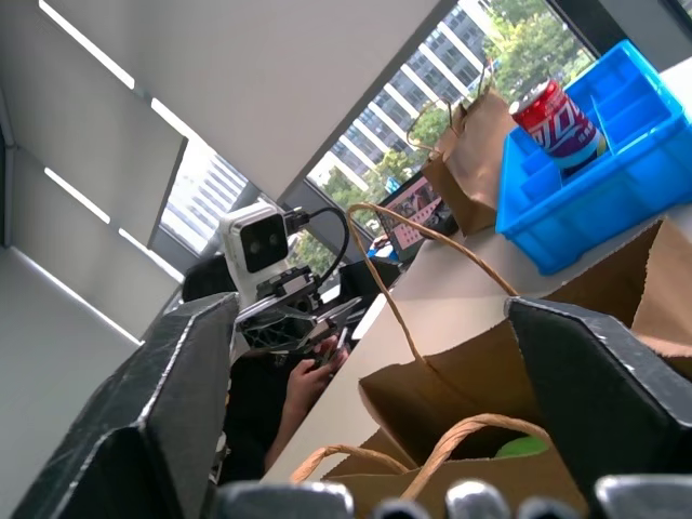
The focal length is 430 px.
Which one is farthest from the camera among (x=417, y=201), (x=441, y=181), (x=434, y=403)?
(x=417, y=201)

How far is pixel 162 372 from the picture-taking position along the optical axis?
2.53 inches

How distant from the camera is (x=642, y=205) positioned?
377mm

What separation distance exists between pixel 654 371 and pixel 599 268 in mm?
182

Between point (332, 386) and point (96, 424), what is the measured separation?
0.730 m

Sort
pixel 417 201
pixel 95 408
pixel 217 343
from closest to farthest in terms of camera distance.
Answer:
1. pixel 95 408
2. pixel 217 343
3. pixel 417 201

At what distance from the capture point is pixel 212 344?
8.3cm

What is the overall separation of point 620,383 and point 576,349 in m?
0.011

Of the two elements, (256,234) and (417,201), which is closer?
(256,234)

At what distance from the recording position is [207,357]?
7.9cm

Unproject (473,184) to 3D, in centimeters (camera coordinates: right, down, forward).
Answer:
(20.5, -11.6, 65.9)

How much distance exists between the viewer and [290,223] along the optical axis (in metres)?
0.379

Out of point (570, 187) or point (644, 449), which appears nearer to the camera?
point (644, 449)

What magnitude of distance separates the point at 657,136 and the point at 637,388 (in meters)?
0.379

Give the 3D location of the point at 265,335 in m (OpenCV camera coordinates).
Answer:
(-0.056, 0.057, 0.317)

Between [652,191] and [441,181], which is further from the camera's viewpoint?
[441,181]

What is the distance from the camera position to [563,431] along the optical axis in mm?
82

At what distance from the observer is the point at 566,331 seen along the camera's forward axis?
0.264ft

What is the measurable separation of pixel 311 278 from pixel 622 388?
0.840 feet

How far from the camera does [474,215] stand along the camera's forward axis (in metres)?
0.667

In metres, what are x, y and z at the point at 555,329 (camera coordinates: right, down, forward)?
(0.043, 0.014, 0.084)

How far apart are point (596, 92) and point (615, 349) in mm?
580

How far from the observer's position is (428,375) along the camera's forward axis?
293 millimetres
